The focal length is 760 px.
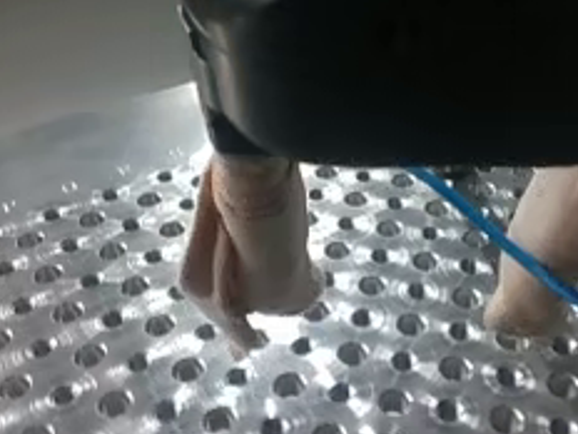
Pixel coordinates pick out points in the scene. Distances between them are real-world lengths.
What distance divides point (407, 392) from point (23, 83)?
5.990ft

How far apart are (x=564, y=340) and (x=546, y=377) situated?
0.016 meters

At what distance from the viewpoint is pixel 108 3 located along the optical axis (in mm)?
2219

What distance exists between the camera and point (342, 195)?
0.874 ft

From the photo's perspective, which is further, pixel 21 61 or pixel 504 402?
pixel 21 61

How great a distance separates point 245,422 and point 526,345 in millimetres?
80

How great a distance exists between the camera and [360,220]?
25.5cm

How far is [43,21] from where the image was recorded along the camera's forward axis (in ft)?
7.035

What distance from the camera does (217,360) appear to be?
0.690 feet

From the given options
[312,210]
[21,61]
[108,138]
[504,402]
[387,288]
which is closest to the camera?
[504,402]

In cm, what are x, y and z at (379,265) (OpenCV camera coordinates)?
(2.8, 1.5, 23.5)

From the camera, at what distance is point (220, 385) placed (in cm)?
20.3

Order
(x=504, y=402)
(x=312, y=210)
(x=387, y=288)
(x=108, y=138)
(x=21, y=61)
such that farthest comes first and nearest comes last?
(x=21, y=61)
(x=108, y=138)
(x=312, y=210)
(x=387, y=288)
(x=504, y=402)

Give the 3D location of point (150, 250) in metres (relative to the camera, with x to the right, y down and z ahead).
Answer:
(-0.044, 0.011, 0.250)

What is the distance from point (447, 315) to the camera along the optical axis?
21.6 centimetres

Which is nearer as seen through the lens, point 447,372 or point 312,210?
point 447,372

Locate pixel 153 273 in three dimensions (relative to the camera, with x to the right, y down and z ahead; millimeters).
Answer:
(-42, 18, 241)

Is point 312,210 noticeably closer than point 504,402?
No

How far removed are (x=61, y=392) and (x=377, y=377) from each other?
0.084m

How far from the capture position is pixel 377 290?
228 millimetres

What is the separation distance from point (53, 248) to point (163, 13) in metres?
1.998

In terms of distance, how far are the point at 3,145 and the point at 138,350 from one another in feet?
0.426

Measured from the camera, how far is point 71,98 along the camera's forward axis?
1.802 meters
